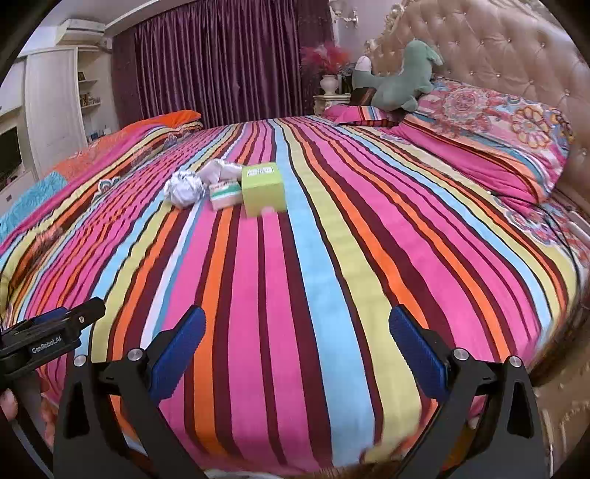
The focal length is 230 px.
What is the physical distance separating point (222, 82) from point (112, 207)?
2.61 meters

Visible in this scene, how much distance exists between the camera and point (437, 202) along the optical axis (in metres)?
0.32

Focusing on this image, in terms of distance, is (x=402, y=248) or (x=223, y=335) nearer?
(x=223, y=335)

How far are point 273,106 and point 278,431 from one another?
296.4cm

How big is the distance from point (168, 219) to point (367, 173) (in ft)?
1.24

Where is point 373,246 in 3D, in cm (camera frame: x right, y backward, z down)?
(8.3, -24.3, 0.3)

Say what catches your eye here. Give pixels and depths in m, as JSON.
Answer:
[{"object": "plush striped bedspread", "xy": [313, 295], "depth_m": 0.195}]

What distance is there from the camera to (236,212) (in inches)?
12.69

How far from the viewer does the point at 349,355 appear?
14.9 cm

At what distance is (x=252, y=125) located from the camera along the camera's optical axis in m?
1.13

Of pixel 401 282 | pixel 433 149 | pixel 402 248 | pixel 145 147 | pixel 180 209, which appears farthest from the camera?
pixel 145 147

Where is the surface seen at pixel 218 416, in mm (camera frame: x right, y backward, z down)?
(-57, -117, 123)

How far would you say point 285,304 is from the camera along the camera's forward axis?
0.19 metres

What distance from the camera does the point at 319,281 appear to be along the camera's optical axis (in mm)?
207

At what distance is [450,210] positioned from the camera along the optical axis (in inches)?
11.67

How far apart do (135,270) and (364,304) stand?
26.9 cm

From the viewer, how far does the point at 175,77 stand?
1.97m

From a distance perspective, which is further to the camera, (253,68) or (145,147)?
(253,68)
